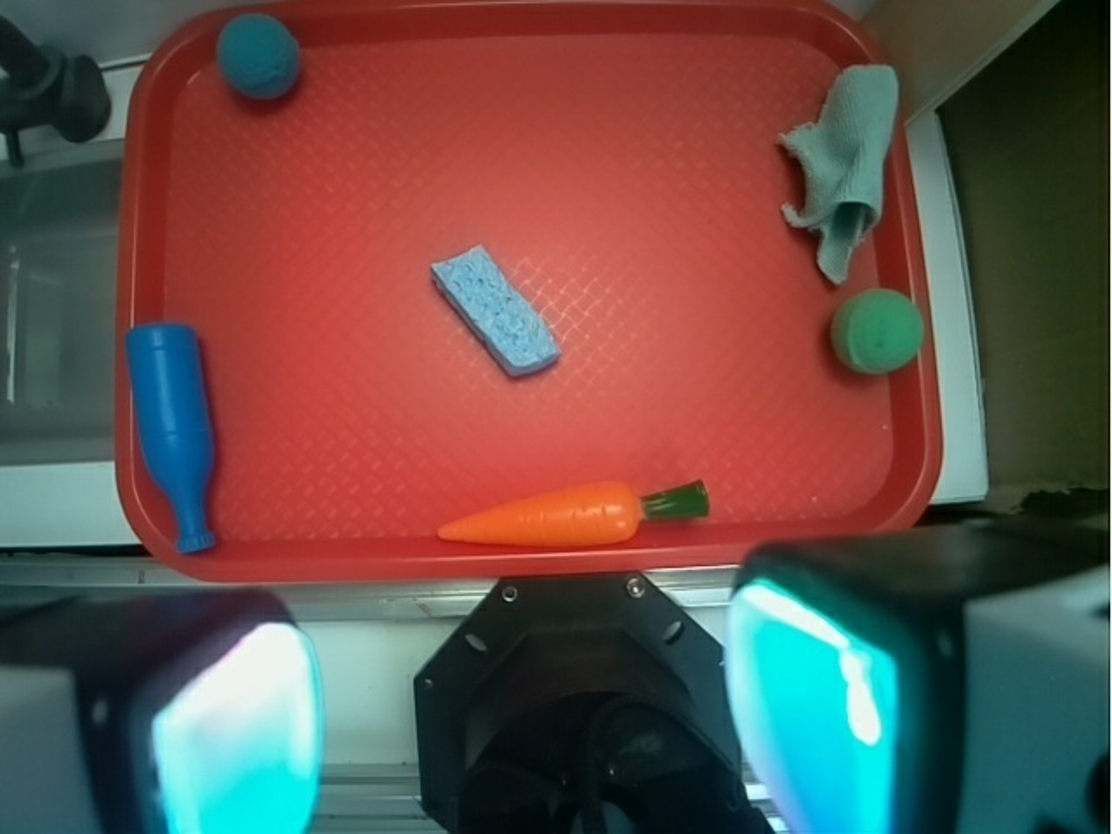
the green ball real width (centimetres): 4
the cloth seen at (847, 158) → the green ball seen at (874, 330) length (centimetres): 9
